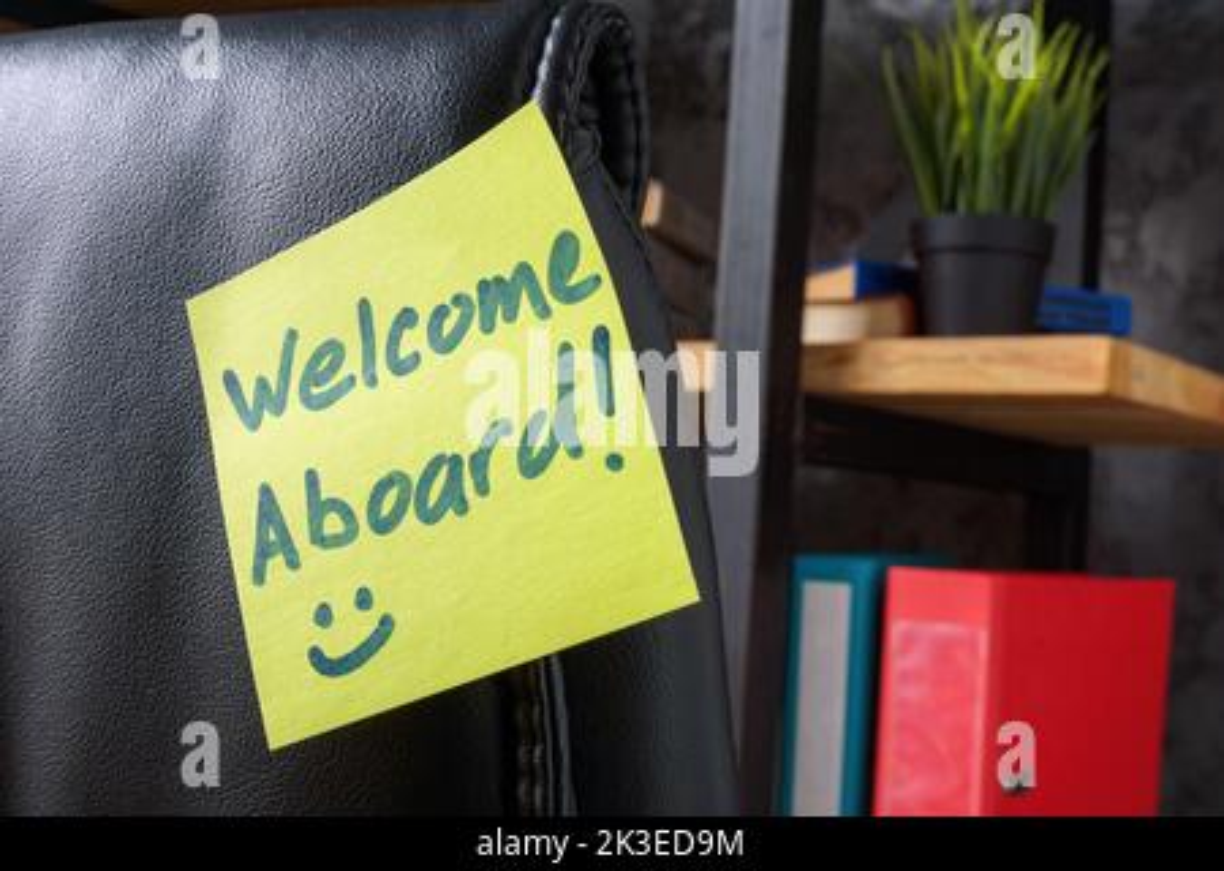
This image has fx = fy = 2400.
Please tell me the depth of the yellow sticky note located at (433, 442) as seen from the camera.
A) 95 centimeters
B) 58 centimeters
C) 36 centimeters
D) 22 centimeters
C) 36 centimeters
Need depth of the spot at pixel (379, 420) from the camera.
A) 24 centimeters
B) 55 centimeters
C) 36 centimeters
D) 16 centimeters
C) 36 centimeters
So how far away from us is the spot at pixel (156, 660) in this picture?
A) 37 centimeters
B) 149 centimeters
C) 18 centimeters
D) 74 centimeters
A) 37 centimeters
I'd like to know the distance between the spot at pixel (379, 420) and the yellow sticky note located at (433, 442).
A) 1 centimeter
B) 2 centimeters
A) 1 centimeter
